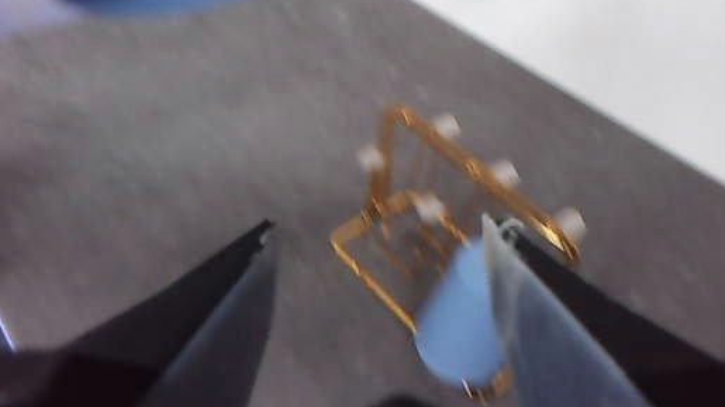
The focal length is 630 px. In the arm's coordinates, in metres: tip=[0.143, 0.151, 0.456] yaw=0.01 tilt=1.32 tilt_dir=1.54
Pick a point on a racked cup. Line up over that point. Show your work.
Racked cup: pixel (461, 320)
Where the gripper would land: below the image
Error right in the image ~ 0.111 m
Error up in the image ~ 0.219 m
Image right, in the arm's axes = (cos(yaw), sin(yaw)) = (cos(0.01), sin(0.01)) = (1.000, 0.010)
Image up, in the arm's axes = (-sin(yaw), cos(yaw)) = (-0.010, 1.000)
Move = error right * image right + error up * image up = 0.111 * (1.000, 0.010) + 0.219 * (-0.010, 1.000) = (0.109, 0.220) m
New position = tip + move = (0.143, 0.151) + (0.109, 0.220) = (0.252, 0.371) m
Length of the move = sqrt(0.109**2 + 0.220**2) = 0.246 m
Already lined up (within 0.02 m)? 0.246 >= 0.02, so no
